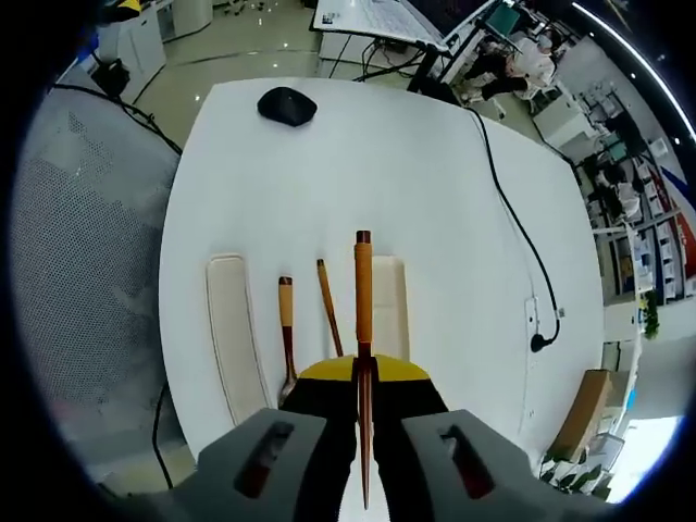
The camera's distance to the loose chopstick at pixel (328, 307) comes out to 26 cm.
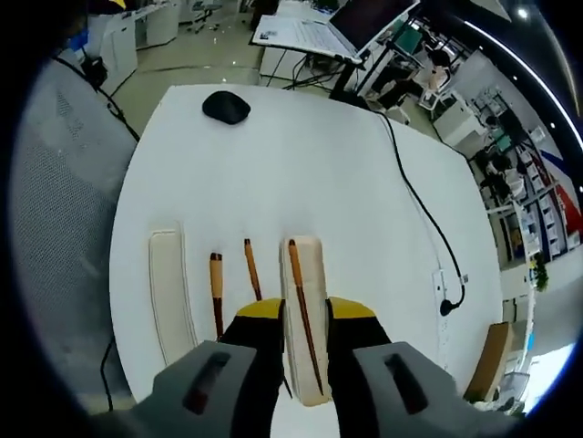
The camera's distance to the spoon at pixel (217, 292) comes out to 21 cm.
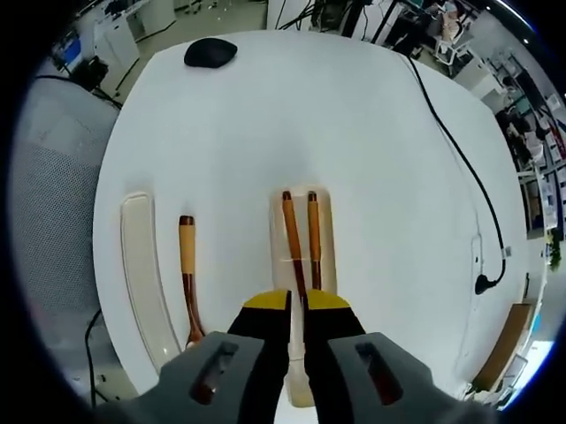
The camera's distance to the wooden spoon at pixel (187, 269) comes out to 15 cm.
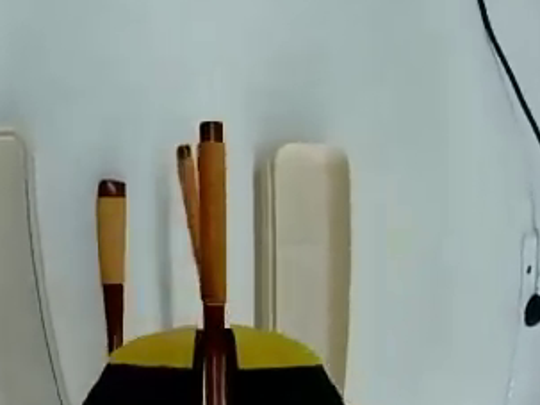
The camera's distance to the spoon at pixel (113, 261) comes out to 19 cm.
